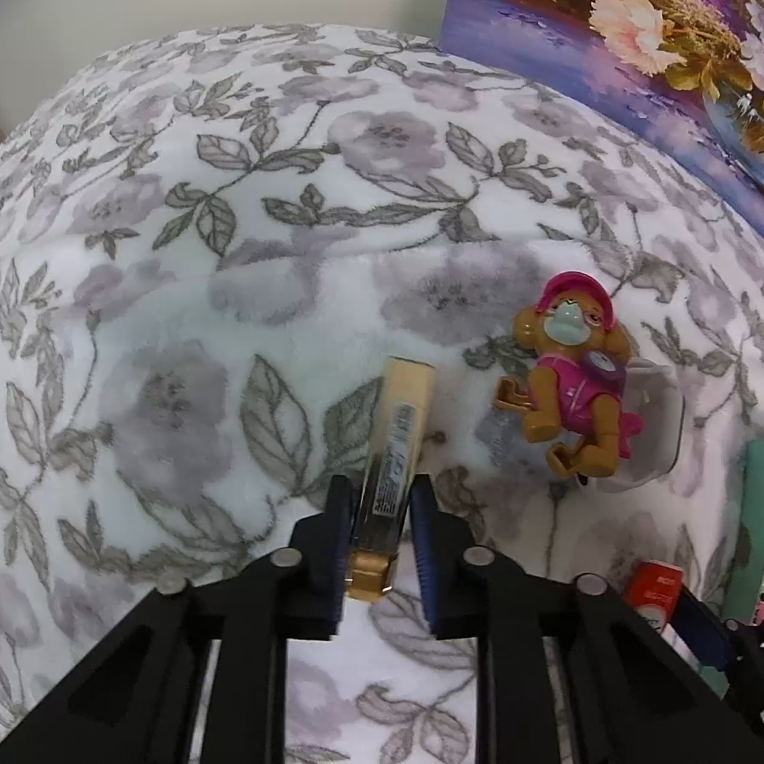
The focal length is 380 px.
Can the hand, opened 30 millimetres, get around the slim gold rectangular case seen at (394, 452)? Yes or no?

yes

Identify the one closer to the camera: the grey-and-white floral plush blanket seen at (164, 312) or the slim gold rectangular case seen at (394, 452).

Comparing the grey-and-white floral plush blanket seen at (164, 312) with the slim gold rectangular case seen at (394, 452), the nearer to the camera is the slim gold rectangular case.

